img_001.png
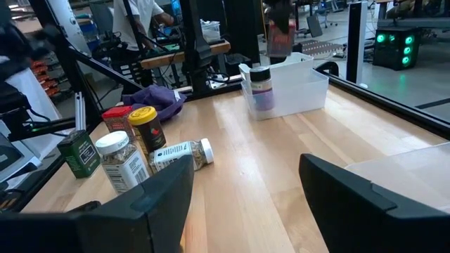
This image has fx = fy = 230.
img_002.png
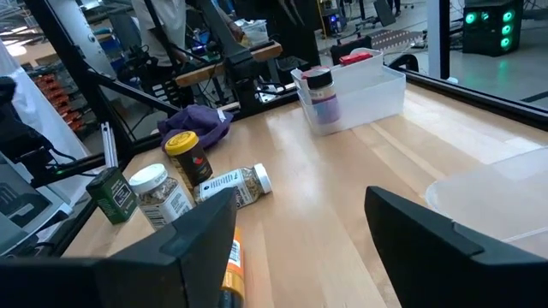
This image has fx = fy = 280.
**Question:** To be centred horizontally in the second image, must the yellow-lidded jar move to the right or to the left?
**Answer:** Right.

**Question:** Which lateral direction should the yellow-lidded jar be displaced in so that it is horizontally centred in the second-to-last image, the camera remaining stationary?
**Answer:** Right.

